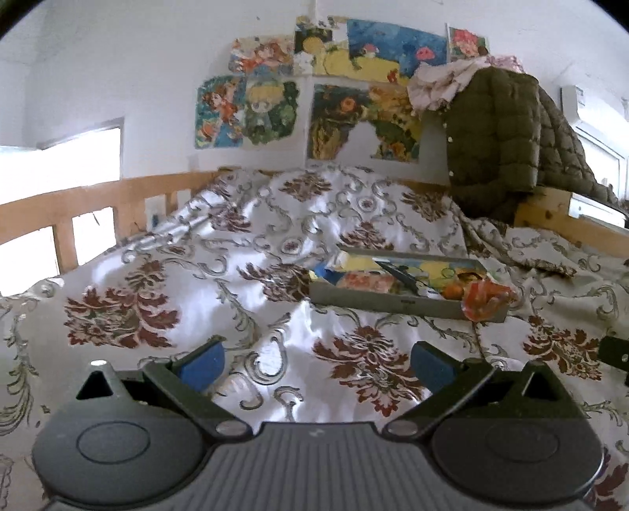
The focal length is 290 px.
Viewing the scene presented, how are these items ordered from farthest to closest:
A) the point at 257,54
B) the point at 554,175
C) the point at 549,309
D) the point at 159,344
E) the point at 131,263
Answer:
the point at 257,54 → the point at 554,175 → the point at 549,309 → the point at 131,263 → the point at 159,344

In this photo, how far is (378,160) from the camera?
1265 mm

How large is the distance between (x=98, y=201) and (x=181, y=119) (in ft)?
3.313

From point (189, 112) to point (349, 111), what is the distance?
2.560ft

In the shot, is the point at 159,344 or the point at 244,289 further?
the point at 244,289

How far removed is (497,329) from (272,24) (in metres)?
1.532

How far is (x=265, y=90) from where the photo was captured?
115.3 centimetres

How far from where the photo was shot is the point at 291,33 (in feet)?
3.422

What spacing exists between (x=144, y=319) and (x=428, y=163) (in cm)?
133.9

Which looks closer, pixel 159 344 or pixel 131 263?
pixel 159 344

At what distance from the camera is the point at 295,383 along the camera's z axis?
27.5cm

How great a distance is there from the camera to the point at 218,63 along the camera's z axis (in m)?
1.094

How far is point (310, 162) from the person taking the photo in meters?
1.272

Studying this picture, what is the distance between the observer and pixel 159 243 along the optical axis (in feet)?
1.509

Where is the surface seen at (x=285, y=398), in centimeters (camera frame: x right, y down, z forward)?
(-3.0, 11.3, 24.4)

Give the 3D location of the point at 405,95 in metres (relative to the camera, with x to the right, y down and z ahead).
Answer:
(0.409, -0.833, 1.148)

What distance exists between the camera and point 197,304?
35.5cm

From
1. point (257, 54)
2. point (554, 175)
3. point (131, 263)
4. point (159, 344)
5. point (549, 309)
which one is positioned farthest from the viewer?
point (257, 54)

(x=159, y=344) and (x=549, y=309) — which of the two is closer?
(x=159, y=344)

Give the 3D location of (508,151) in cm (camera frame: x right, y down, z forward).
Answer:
(62.1, -39.4, 74.4)

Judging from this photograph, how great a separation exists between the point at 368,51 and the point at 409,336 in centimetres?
132.5

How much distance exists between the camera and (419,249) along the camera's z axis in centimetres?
75.4

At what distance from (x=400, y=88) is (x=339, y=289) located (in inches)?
45.99
